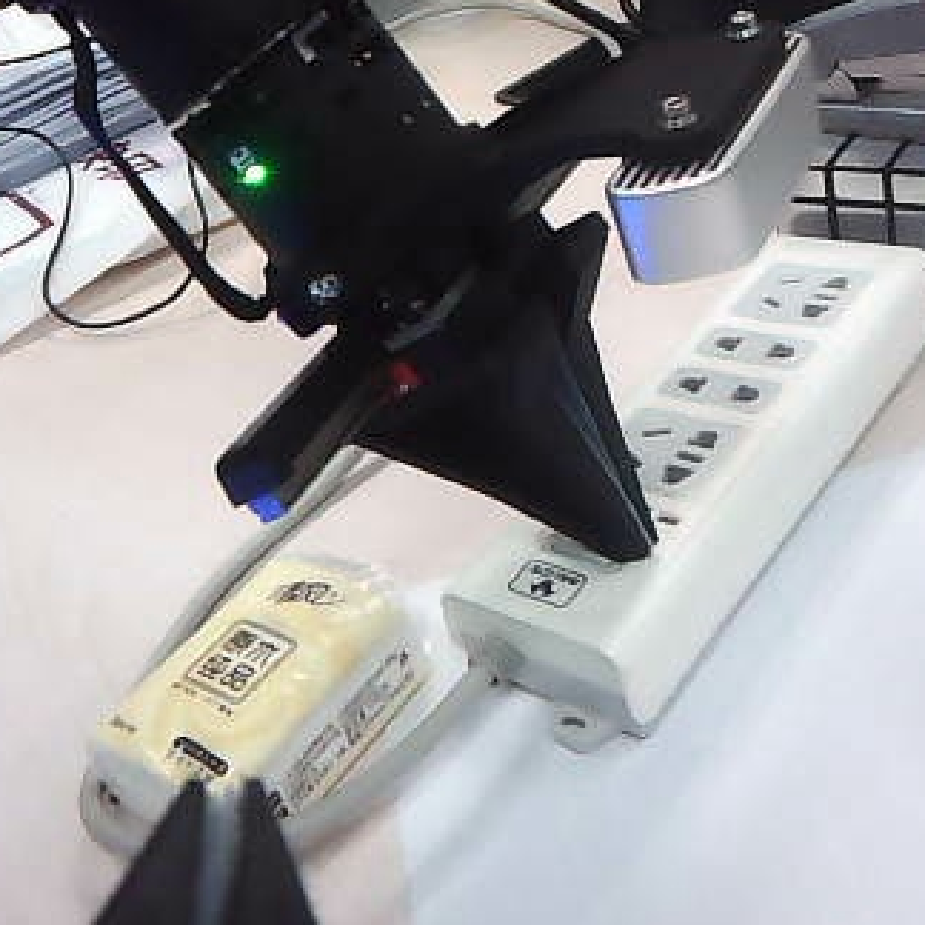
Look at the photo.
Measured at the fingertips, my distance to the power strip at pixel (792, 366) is 12.8 inches.
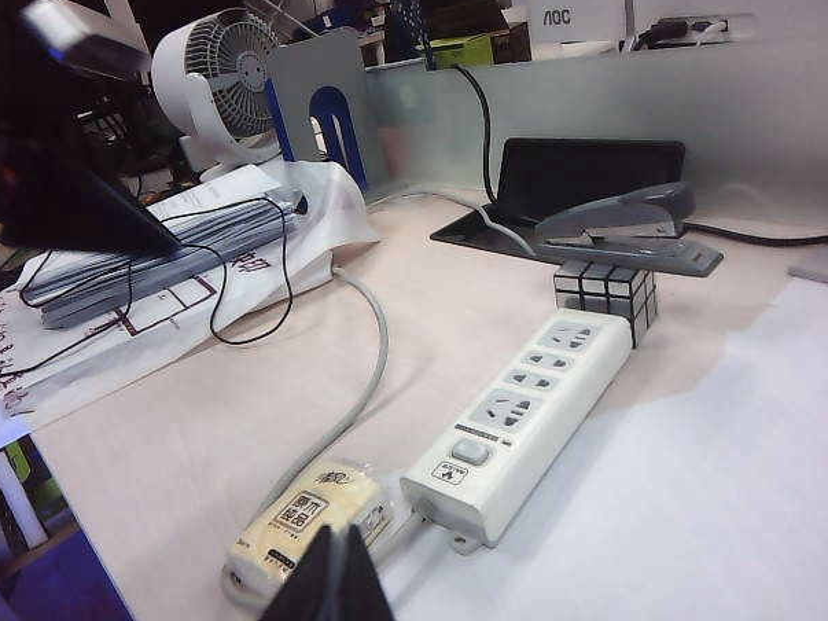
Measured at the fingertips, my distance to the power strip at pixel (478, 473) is 10.0 inches.
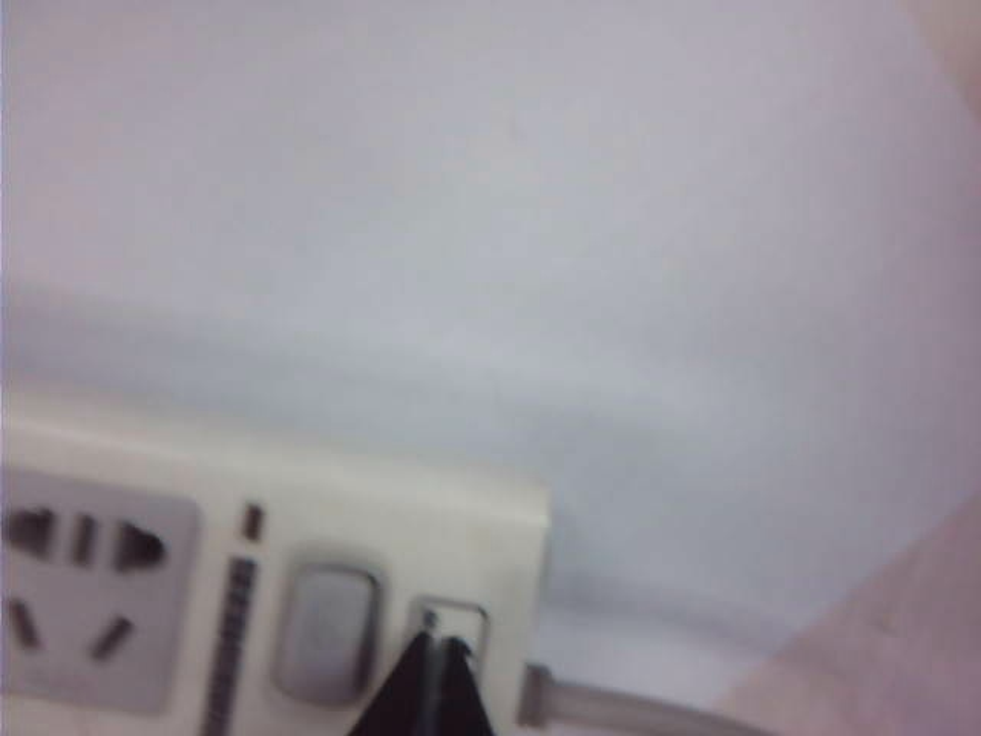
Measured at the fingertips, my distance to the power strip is 1.6 inches.
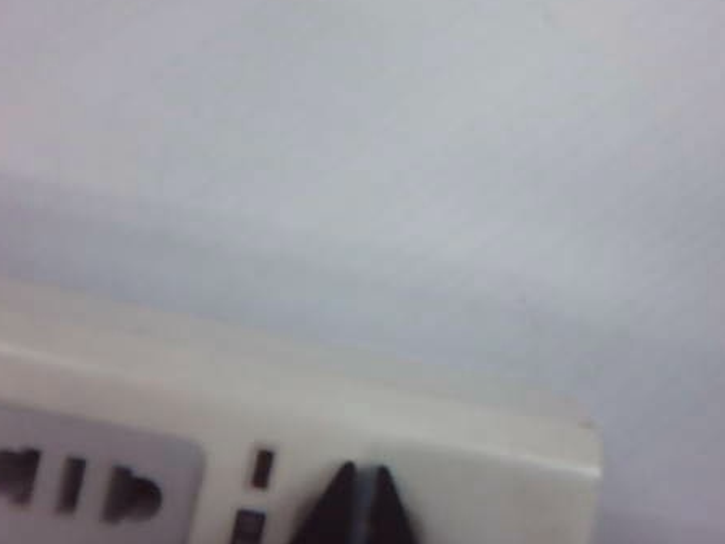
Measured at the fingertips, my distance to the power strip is 1.5 inches.
